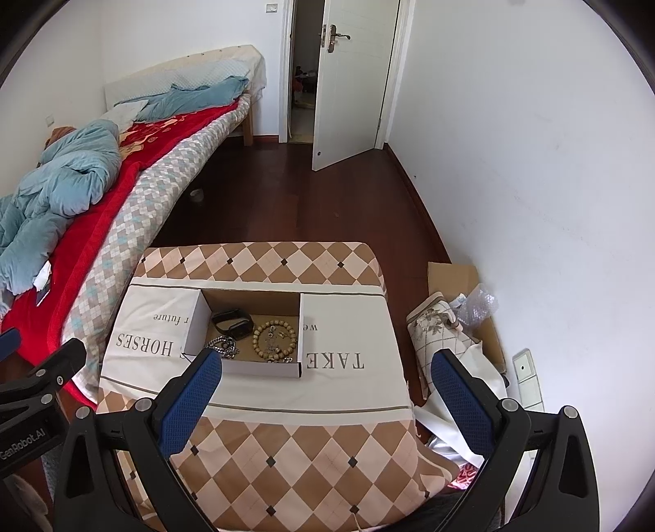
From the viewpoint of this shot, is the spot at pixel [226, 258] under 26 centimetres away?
no
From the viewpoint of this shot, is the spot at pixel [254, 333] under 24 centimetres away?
no
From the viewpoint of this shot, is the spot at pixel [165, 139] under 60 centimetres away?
no
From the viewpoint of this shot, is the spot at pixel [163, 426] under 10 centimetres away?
yes
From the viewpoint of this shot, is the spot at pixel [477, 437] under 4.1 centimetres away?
no
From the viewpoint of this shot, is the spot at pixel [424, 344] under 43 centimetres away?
no
